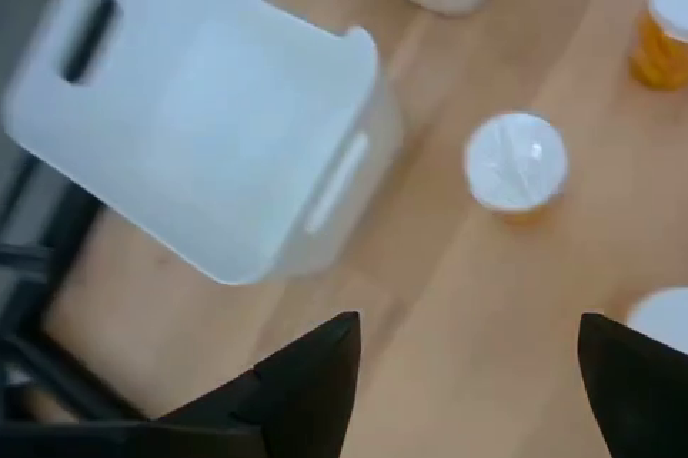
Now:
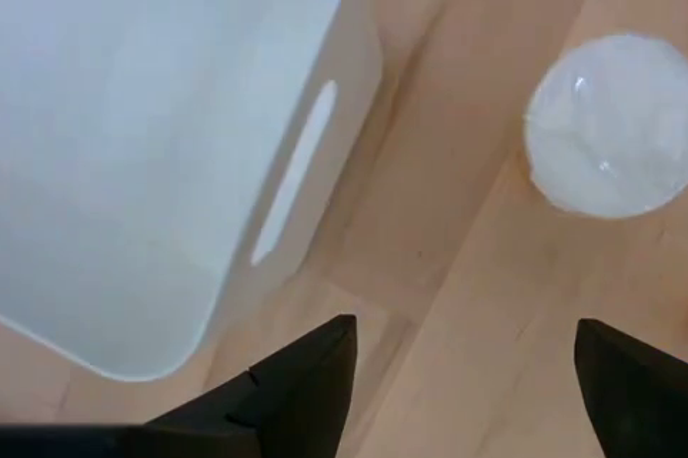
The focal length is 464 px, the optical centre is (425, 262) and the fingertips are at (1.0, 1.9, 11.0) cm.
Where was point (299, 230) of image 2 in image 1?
[338, 228]
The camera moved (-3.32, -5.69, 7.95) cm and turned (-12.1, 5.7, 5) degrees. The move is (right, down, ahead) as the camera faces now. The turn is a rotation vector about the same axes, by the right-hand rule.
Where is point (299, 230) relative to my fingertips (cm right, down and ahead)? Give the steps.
Match in image 1: (338, 228)
Lens distortion: small
Without the rotation = (338, 228) rotated by (12.1, -5.7, -5) degrees = (277, 135)
Shift in y = 135 - 230 = -95 px
Pixels from centre = 135 - 262 = -127 px
Depth = (focal length × move down - pixels from centre × move ahead) / shift = (464 × (-5.69) - (-127) × 7.95) / (-95) = (-2640.16 - (-1009.65)) / (-95) = -1630.51 / (-95) = 17.2 cm
Right of the camera = (x - centre x) × depth / focal length = (299 - 425) × 17.2 / 464 = -4.7 cm
Down from the camera = (y - centre y) × depth / focal length = (230 - 262) × 17.2 / 464 = -1.2 cm
Offset = (right, down, depth) - fingertips = (-4.7, -1.2, 17.2) - (1.0, 1.9, 11.0) = (-5.7, -3.1, 6.2) cm
Between the fingers? no
